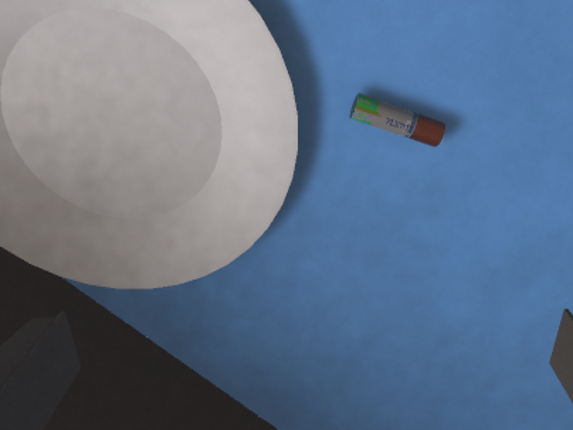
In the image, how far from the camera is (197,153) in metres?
0.355

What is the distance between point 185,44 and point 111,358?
0.513 m

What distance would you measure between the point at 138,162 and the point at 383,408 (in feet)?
1.038

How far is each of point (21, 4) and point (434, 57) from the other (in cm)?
26.3

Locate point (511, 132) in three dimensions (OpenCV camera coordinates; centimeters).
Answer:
(16.5, -6.1, 33.8)

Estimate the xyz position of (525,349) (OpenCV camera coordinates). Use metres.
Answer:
(0.220, 0.124, 0.423)

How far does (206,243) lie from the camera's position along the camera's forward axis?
0.376 m

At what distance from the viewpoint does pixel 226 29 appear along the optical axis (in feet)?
1.013

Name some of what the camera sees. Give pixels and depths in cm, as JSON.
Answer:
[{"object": "battery", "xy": [397, 119], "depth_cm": 32.1}, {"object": "plate", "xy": [95, 95], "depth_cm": 34.2}]

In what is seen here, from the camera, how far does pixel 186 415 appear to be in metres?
0.723

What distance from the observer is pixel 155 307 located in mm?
420

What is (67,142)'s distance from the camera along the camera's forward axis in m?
0.358

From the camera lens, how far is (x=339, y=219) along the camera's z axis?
376mm

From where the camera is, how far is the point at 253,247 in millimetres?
391
